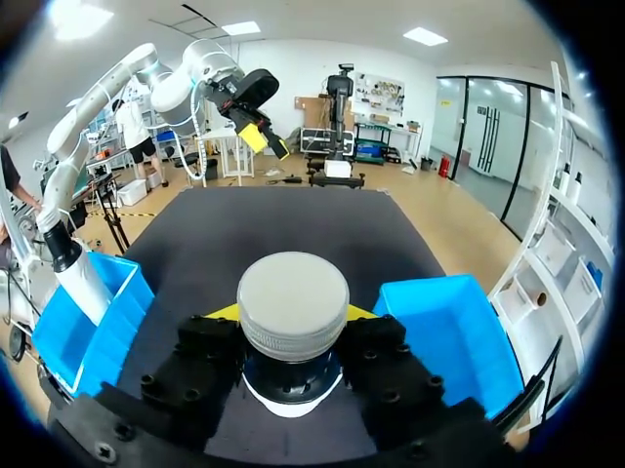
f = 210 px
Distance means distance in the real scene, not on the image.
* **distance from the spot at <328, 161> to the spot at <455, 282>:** 2.34 m
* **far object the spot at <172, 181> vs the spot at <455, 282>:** the spot at <172, 181>
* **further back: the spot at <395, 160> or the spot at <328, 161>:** the spot at <395, 160>
